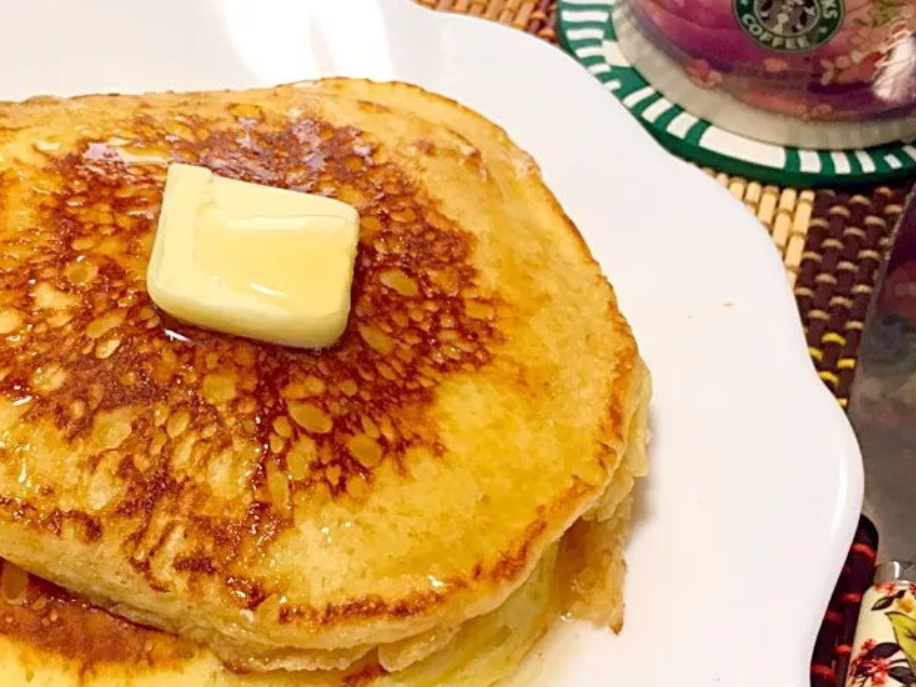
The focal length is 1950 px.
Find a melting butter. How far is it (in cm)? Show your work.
Pixel: (253, 258)
Opposite edges: (159, 227), (351, 292)
Size in pixels = √((351 − 159)² + (292 − 227)²) = 203 px
Actual size ≈ 3.5 cm
Distance = focal length × actual size ÷ size in pixels = 1950 × 3.5 ÷ 203 = 33.6 cm
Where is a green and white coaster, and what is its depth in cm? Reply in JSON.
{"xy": [721, 142], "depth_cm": 44.4}
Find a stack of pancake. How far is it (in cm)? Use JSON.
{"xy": [151, 450], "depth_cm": 33.1}
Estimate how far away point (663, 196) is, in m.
0.402
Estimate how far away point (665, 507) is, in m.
0.365
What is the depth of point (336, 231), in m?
0.342
